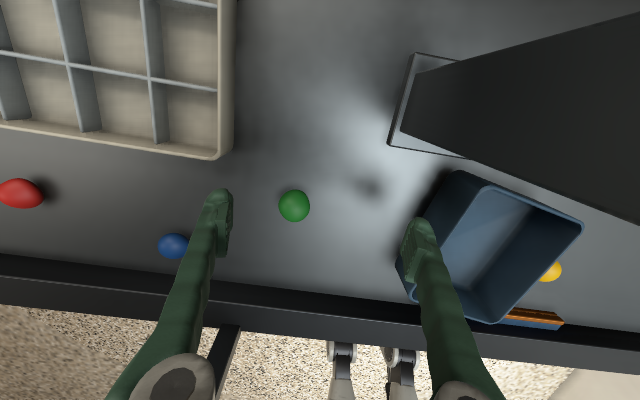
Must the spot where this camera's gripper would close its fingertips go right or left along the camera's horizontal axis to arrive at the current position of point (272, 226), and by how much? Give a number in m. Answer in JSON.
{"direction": "left", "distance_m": 0.048}

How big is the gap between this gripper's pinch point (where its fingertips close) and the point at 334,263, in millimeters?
99

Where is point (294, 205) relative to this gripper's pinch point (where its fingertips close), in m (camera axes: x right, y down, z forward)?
(-0.023, -0.011, 0.036)

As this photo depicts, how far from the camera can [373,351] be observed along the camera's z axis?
1546 mm

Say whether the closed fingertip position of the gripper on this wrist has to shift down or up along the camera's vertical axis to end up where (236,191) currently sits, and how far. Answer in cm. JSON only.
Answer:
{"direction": "up", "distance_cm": 2.4}

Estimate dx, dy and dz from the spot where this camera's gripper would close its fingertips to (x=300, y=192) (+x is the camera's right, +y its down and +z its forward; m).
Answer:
(-0.018, -0.023, 0.041)

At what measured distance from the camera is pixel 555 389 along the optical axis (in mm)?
1711

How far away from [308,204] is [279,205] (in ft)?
0.09

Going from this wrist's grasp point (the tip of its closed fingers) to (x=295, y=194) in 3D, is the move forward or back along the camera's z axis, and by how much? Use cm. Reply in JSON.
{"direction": "forward", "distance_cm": 3.9}

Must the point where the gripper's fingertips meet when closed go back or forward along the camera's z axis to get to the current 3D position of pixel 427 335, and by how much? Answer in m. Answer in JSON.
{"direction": "back", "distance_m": 0.070}

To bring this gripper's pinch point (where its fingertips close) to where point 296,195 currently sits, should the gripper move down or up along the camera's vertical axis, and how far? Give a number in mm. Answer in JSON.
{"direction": "up", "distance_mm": 20}

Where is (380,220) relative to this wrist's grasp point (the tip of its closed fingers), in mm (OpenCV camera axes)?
(60, 4, 62)

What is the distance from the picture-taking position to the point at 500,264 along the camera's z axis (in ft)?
0.80

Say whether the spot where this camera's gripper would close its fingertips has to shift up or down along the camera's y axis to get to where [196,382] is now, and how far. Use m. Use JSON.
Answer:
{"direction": "down", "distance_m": 0.029}

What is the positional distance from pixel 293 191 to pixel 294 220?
27 millimetres

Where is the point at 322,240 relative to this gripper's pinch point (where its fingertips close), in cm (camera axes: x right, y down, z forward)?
(0.2, 2.6, 7.1)

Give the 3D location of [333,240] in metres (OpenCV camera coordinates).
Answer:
(0.014, 0.042, 0.247)

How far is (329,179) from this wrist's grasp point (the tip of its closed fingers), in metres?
0.06

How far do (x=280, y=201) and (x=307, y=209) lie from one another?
0.03 metres

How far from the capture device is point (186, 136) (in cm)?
20.3
